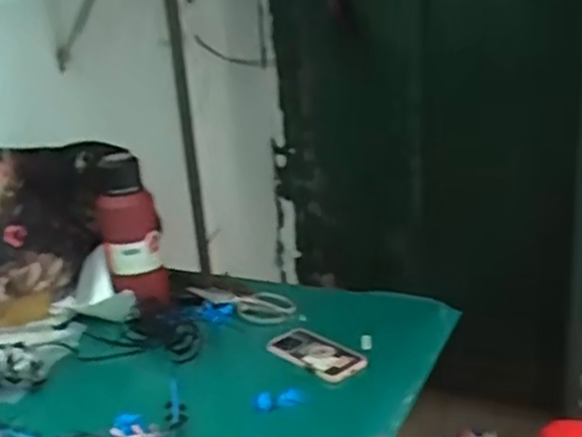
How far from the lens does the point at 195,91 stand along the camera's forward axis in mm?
1865

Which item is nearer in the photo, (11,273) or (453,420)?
(11,273)

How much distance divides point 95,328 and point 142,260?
141 millimetres

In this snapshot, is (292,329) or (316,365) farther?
(292,329)

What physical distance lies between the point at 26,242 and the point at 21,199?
8.2cm

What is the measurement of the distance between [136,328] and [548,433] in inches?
31.03

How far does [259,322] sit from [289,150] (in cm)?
94.8

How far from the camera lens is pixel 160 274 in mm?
1305

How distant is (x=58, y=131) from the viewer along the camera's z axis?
1.808m

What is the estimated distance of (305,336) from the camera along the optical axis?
1167 mm

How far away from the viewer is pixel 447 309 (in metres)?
1.211

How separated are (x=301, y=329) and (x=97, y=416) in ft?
1.131

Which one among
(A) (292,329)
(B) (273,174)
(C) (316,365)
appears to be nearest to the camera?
(C) (316,365)

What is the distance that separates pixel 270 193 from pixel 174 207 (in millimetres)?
744

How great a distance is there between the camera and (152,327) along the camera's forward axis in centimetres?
127.0

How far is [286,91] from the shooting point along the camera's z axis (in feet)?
6.800

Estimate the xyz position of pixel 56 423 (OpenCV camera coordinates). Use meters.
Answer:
(-0.355, 0.311, 1.108)

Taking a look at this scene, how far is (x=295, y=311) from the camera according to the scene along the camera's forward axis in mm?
1250

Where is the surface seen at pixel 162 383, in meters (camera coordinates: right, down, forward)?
(-0.200, 0.257, 1.131)

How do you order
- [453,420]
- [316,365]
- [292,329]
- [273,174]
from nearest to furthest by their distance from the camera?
1. [316,365]
2. [292,329]
3. [453,420]
4. [273,174]

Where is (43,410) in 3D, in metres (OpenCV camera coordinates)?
(-0.373, 0.291, 1.104)

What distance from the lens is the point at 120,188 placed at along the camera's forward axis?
1.240 metres
